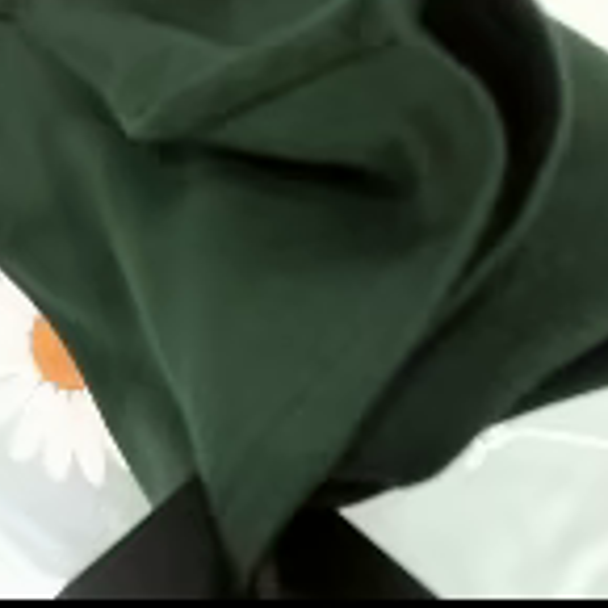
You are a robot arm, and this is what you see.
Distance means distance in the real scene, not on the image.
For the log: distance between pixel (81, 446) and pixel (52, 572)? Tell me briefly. The estimated distance from pixel (52, 572) to pixel (81, 446) is 70 millimetres.
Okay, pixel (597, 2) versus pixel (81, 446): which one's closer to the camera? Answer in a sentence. Of pixel (597, 2) and pixel (81, 446), nearest the camera position is pixel (597, 2).
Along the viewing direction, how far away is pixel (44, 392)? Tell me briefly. The depth at pixel (44, 392) is 462 millimetres.
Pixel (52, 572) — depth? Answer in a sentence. The distance between the camera and pixel (52, 572) comes out to 477 millimetres.
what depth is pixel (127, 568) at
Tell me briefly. Along the camera's viewing axis, pixel (127, 568) is 141 millimetres out.
